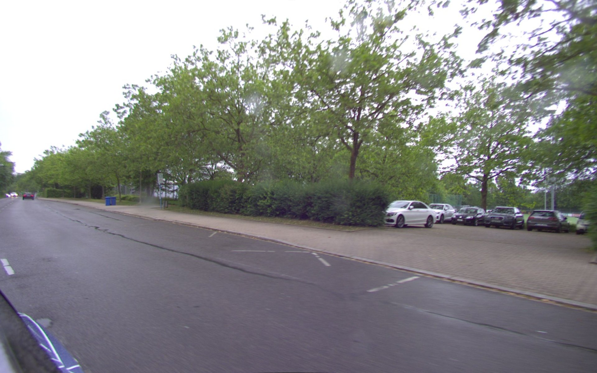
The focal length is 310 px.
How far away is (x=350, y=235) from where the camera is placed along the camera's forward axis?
11860mm

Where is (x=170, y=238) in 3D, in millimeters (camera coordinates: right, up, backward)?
(-4460, -1872, -11191)

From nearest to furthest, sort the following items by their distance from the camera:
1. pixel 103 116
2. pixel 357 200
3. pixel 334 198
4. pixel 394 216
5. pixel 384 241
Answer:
pixel 384 241
pixel 357 200
pixel 334 198
pixel 394 216
pixel 103 116

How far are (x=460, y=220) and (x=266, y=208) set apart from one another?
15258 mm

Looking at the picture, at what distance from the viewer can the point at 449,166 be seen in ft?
89.9

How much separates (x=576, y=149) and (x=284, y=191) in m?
16.1

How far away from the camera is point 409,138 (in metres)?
16.7

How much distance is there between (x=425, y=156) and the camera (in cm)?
2787

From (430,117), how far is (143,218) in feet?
82.5

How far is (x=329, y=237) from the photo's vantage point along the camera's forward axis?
1144 centimetres

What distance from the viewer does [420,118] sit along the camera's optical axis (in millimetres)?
18051

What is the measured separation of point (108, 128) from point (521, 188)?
51.7m

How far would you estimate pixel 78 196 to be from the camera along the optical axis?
236 feet

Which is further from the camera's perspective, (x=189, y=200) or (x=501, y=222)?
(x=189, y=200)

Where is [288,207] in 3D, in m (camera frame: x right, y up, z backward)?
(-0.29, -1.16, -17.07)

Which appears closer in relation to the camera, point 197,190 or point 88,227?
point 88,227

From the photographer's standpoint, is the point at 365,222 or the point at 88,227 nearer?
the point at 365,222

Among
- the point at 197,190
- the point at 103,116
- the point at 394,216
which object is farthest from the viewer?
the point at 103,116

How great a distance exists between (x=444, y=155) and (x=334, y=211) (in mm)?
15311

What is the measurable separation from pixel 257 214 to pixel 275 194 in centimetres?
227

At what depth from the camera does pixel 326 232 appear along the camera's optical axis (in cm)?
1267

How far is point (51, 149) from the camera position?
7143 centimetres

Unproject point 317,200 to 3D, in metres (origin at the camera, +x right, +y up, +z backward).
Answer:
(1.16, -0.74, -15.17)
